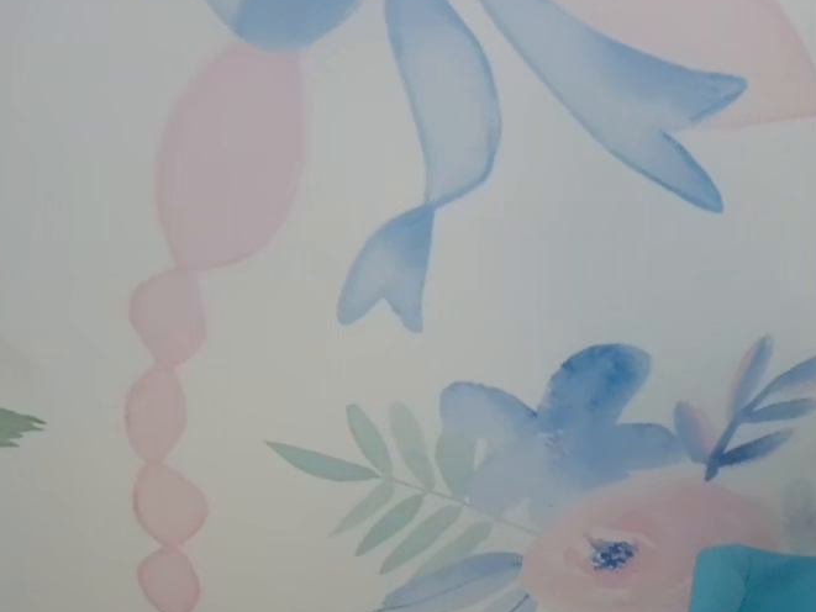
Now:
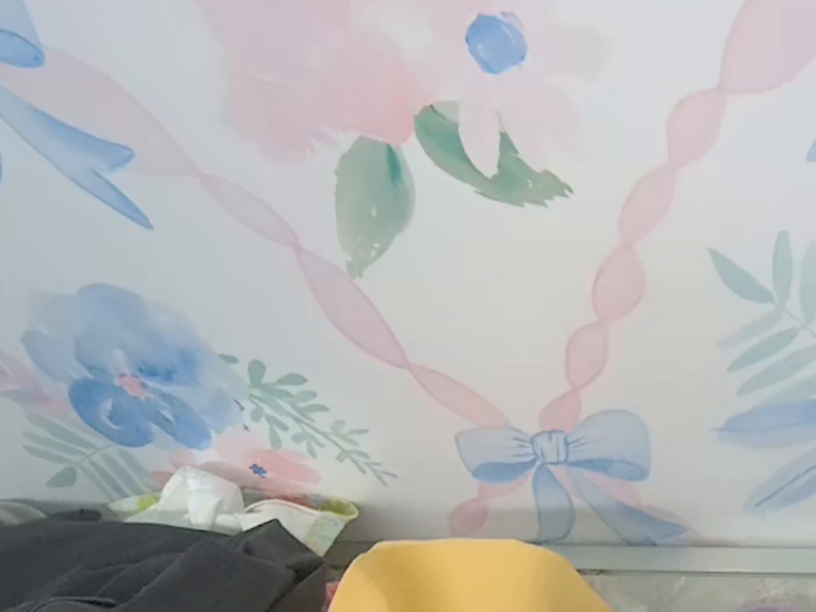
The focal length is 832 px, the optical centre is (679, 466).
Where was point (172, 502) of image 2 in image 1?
out of view
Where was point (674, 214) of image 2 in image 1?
[195, 416]
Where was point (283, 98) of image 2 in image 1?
out of view
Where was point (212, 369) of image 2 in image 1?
out of view
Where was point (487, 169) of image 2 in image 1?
out of view
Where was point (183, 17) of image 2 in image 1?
out of view
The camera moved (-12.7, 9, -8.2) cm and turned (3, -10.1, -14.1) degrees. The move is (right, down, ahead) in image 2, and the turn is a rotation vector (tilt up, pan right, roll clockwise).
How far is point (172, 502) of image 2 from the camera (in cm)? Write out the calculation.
Match in image 1: out of view, so can't triangulate
Depth by eye: about 60.1 cm
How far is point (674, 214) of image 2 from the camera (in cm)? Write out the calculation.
Match in image 1: (195, 416)
Lens distortion: small, but non-square pixels can throw off triangulation
Depth by eye: about 46.2 cm
